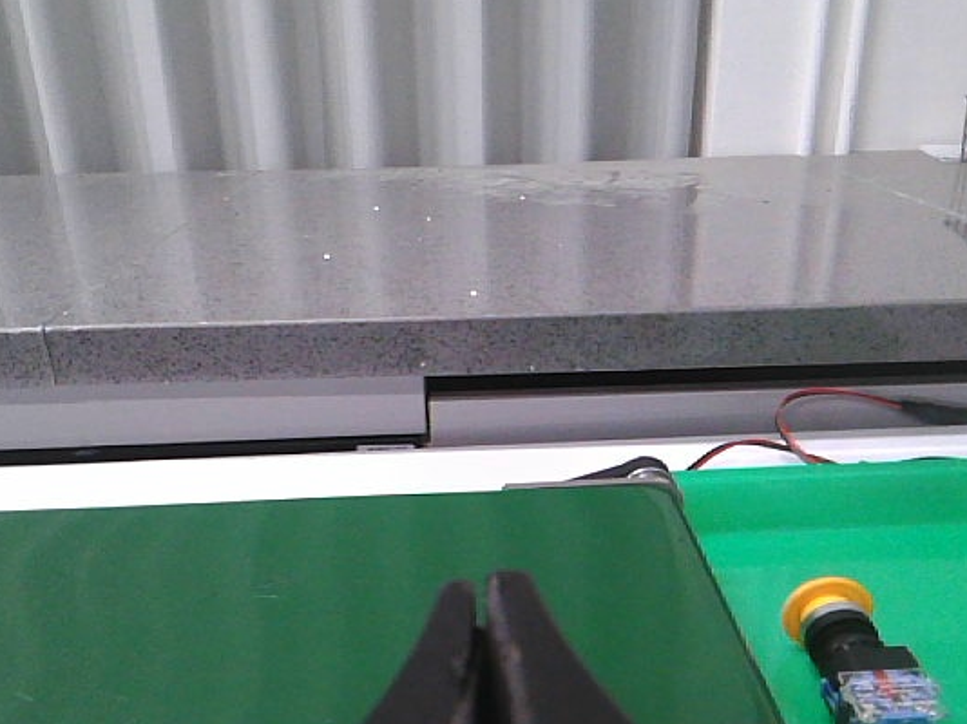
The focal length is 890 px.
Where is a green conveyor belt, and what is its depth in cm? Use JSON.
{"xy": [283, 625], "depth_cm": 31.8}
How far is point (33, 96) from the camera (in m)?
0.98
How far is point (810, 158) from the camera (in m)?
0.99
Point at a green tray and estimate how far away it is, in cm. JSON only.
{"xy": [953, 531], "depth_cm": 47.7}
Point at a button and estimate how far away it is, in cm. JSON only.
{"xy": [862, 670], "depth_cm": 34.2}
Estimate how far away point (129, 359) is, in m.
0.55
